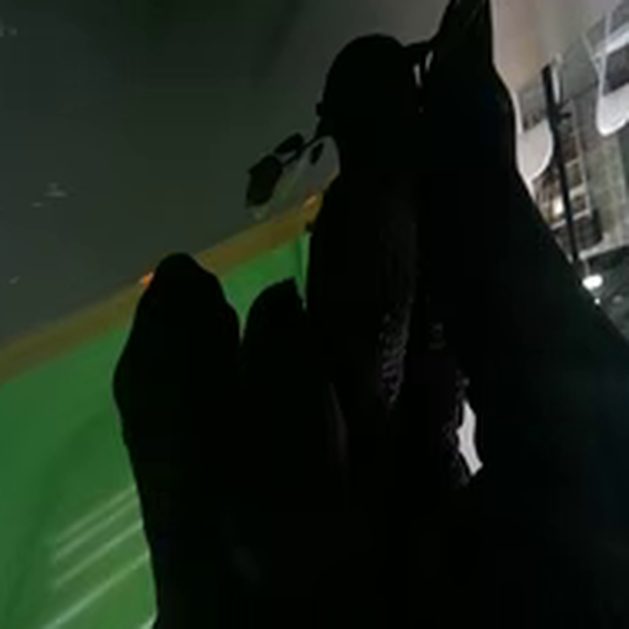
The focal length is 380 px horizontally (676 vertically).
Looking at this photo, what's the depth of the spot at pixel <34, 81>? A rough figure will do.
11 centimetres

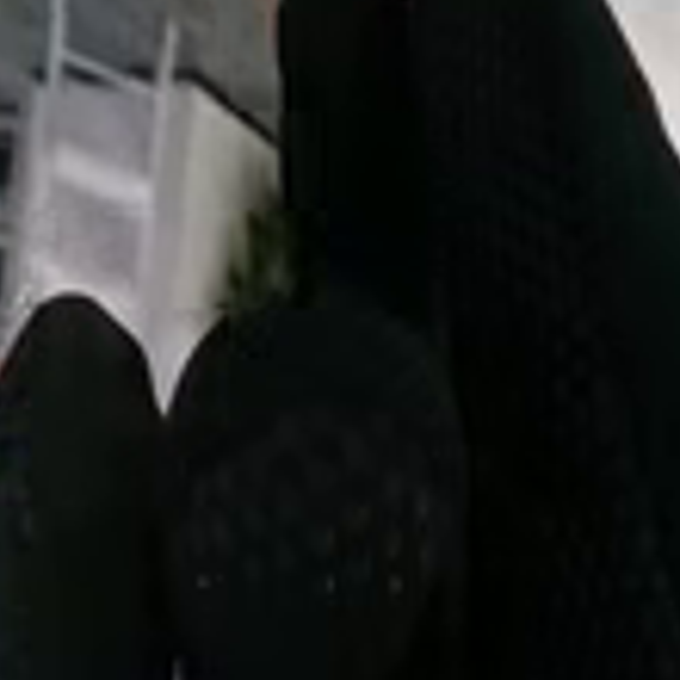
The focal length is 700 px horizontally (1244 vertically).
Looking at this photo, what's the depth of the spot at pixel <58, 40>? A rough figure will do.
264 centimetres

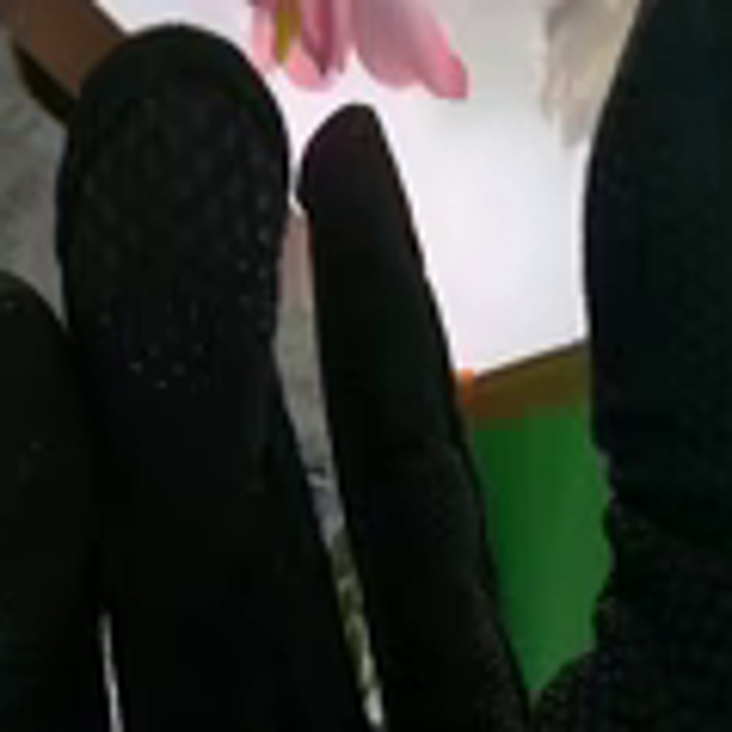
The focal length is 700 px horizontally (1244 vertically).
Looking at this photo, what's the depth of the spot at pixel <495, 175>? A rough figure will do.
25 centimetres

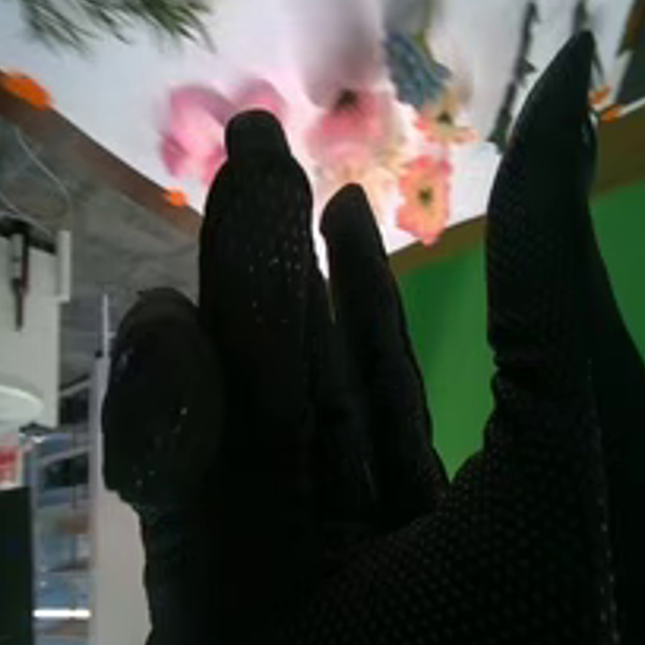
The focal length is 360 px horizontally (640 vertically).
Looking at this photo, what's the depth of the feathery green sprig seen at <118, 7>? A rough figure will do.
17 centimetres

